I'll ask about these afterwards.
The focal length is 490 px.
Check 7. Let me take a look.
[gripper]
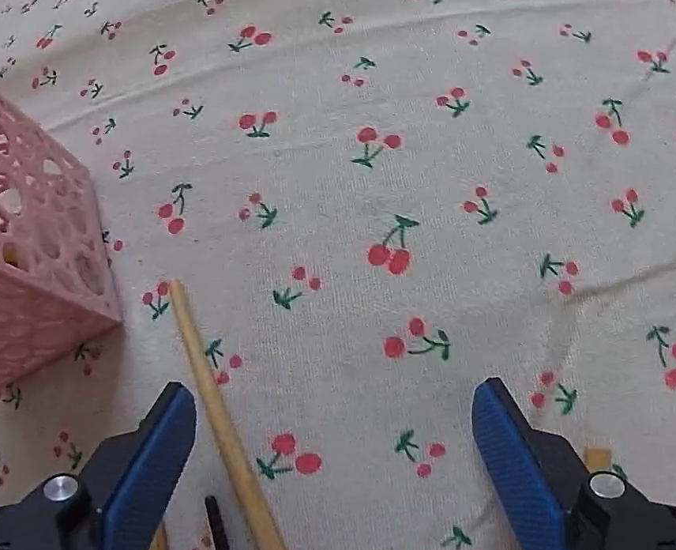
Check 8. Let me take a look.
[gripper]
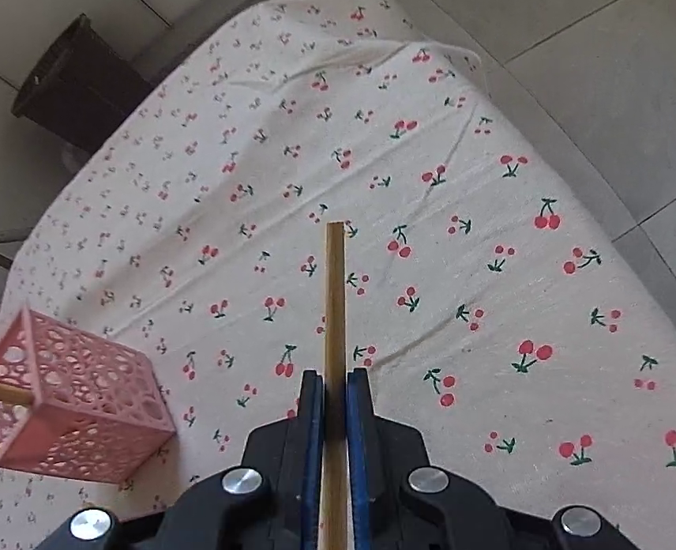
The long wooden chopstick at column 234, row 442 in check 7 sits 128 millimetres from the camera.
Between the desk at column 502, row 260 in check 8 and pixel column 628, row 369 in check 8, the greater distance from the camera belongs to the desk at column 502, row 260 in check 8.
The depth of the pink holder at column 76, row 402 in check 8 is 223 millimetres.
